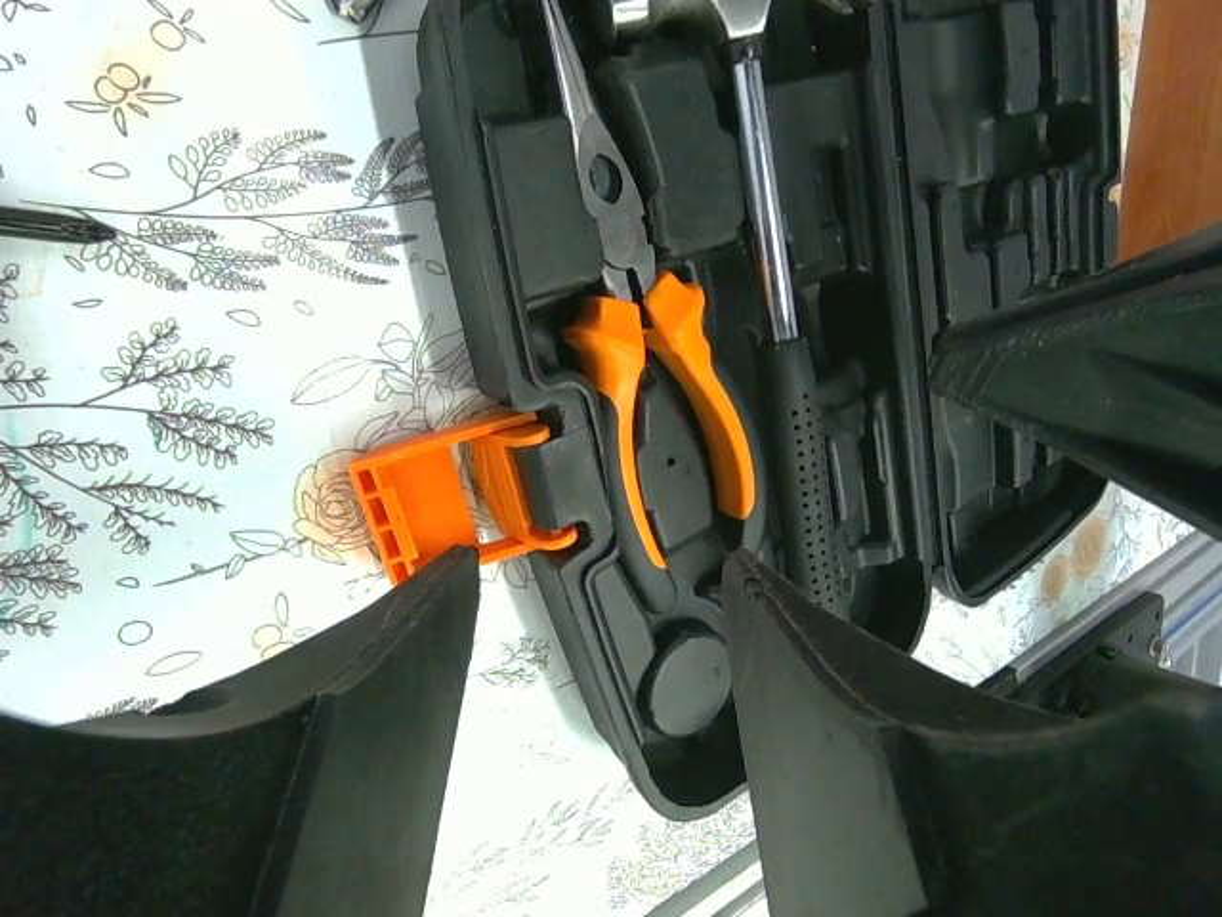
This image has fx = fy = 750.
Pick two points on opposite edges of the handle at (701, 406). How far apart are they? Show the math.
True size ≈ 7.7 cm
Edge pixels: (662, 276), (736, 519)
Size in the image = √((736 - 662)² + (519 - 276)²) = 254 px
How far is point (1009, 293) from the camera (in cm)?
29.7
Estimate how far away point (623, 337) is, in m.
0.193
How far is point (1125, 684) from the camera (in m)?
0.417
